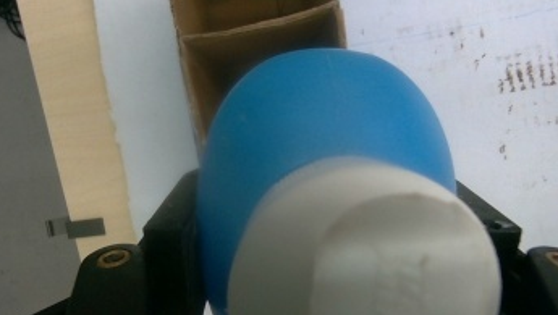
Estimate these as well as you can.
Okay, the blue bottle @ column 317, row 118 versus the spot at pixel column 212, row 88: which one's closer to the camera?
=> The blue bottle @ column 317, row 118 is closer.
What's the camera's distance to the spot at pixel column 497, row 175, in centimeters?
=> Estimated at 38.3 centimeters.
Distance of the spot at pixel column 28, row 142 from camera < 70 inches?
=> yep
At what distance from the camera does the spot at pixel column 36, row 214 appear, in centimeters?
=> 107.8 centimeters or so.
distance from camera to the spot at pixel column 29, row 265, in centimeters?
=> The camera is 109.5 centimeters from the spot at pixel column 29, row 265.
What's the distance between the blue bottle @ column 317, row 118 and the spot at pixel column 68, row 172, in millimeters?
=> roughly 419 millimeters
